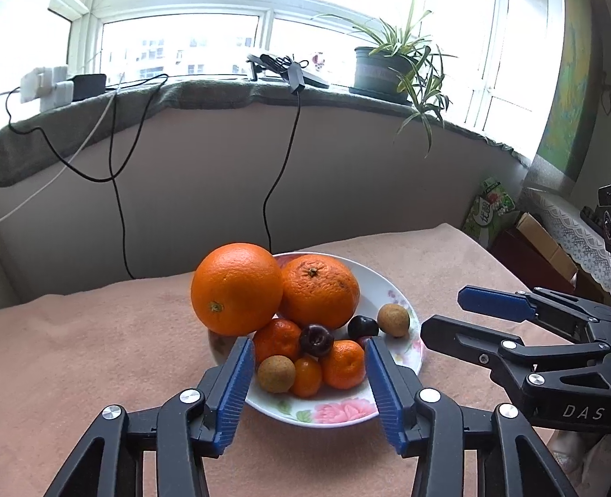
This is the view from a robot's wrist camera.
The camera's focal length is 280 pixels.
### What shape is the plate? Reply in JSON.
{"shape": "round"}

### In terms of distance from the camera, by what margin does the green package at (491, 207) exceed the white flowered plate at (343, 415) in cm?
55.5

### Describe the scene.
A plate of mixed fruit sits on a pinkish-beige cloth, with black and blue gripper fingers in front of it and another gripper at the right. Behind it is a window ledge with a potted plant, plugs and hanging cables. Bright light comes in through the windows.

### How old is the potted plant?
I can't tell the plant's age from the photo.

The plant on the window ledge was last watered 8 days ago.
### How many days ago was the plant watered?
The plant was last watered 8 days ago.

